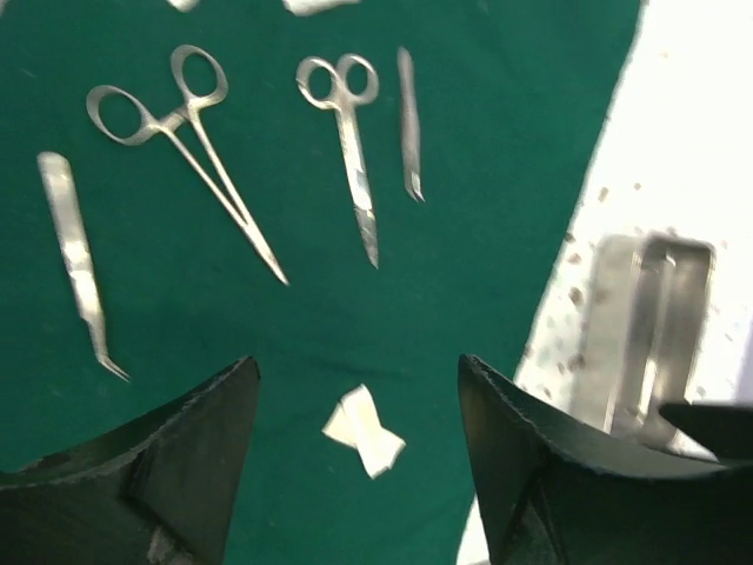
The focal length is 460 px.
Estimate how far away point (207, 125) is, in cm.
25.3
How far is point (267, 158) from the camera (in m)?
0.273
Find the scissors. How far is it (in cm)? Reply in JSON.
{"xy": [194, 102], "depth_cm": 24.8}
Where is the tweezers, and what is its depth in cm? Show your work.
Pixel: (55, 173)
Endpoints: (49, 152), (110, 370)
Size in the image = sqrt((110 - 49)**2 + (370 - 152)**2) = 226 px
True size ~ 11.5 cm
Distance = focal length * true size / size in the image = 460 * 11.5 / 226 = 23.4 cm
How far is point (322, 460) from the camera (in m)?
0.326
